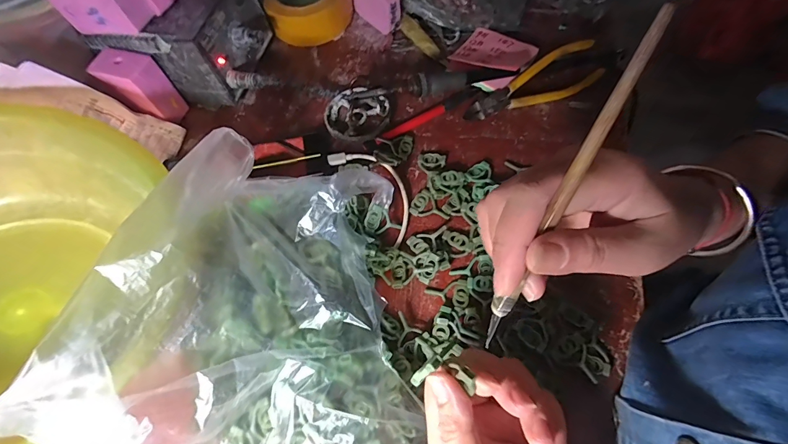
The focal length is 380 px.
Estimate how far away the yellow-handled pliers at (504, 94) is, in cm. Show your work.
Edges: (466, 110), (591, 47)
Real size across the view ≈ 14.5 cm
Size in pixels = √((591 - 466)² + (110 - 47)²) = 140 px
Depth = focal length · real size / size in pixels = 380 · 14.5 / 140 = 39.4 cm
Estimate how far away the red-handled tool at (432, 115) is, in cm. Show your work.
Edges: (384, 139), (476, 88)
Real size across the view ≈ 10.8 cm
Size in pixels = √((476 - 384)² + (139 - 88)²) = 105 px
Depth = focal length · real size / size in pixels = 380 · 10.8 / 105 = 39.1 cm
